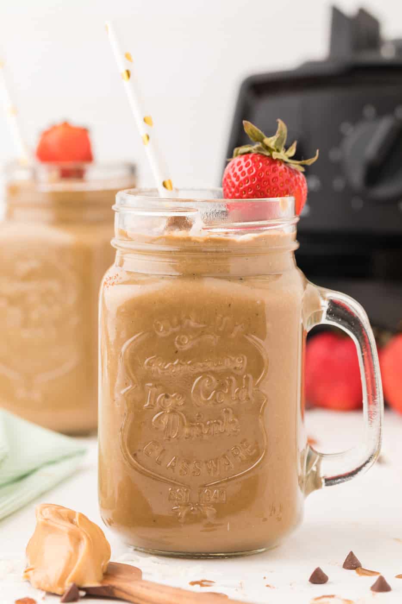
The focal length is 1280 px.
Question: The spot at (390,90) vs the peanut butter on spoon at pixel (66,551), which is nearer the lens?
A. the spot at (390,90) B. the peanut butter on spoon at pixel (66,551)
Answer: B.

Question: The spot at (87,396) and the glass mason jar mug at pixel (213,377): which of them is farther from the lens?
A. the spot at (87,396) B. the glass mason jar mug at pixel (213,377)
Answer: A.

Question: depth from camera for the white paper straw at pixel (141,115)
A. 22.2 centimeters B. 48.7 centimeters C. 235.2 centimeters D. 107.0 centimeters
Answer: B.

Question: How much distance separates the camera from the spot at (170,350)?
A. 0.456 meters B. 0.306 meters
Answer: A.

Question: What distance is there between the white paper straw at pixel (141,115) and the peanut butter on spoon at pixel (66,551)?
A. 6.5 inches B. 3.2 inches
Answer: A.

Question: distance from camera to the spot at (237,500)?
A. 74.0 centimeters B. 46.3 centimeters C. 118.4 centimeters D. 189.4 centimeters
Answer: B.

